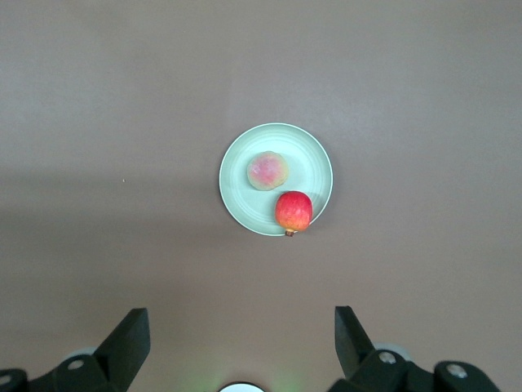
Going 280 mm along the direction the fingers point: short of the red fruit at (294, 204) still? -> Yes.
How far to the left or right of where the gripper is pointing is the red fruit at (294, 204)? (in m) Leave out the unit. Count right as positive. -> +0.074
